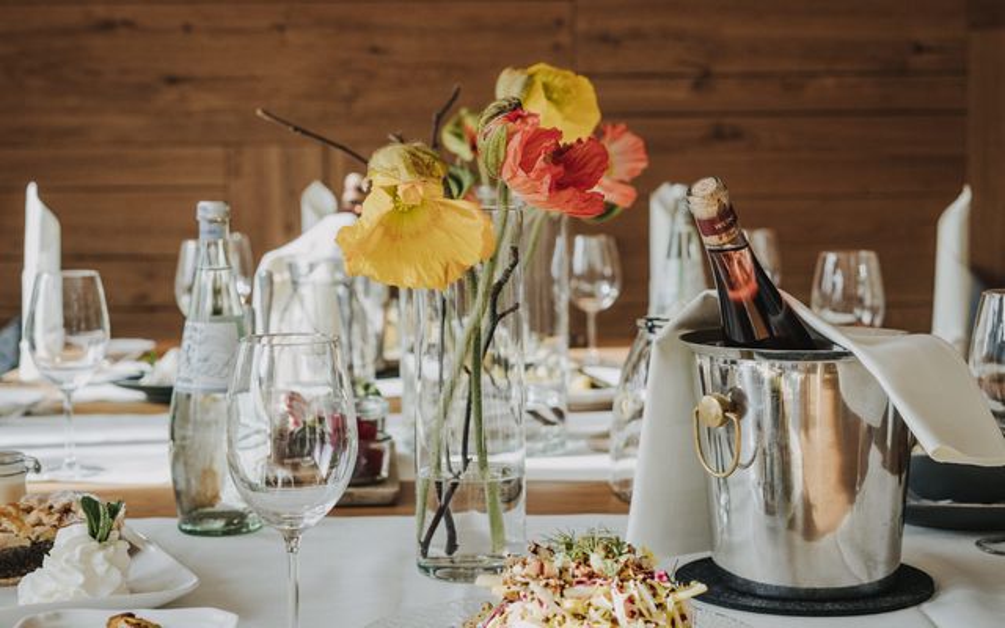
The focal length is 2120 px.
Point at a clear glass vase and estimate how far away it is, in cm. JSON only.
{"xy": [470, 416], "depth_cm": 168.6}
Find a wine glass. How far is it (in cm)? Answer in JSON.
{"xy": [289, 435], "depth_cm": 147.5}
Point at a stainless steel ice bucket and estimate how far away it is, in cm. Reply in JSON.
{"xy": [798, 470], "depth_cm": 158.3}
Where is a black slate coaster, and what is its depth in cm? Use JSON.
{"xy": [872, 605], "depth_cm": 158.3}
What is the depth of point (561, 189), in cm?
160.1
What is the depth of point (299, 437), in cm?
147.5
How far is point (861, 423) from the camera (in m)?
1.580
